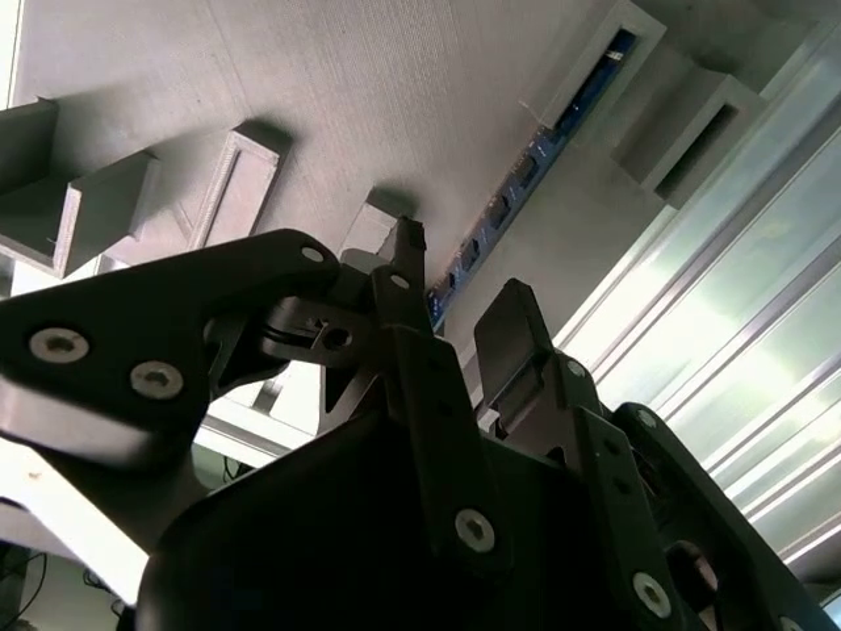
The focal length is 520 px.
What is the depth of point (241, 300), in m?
0.088
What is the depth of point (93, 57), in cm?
16.1
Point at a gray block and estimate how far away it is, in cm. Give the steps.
Position in the image: (255, 151)
Edges: (211, 181), (264, 203)
Span in pixels = sqrt((264 - 211)^2 + (203 - 181)^2) = 57 px
Real span ≈ 1.8 cm
Distance = focal length * real span / span in pixels = 520 * 1.8 / 57 = 16.4 cm
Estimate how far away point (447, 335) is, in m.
0.208
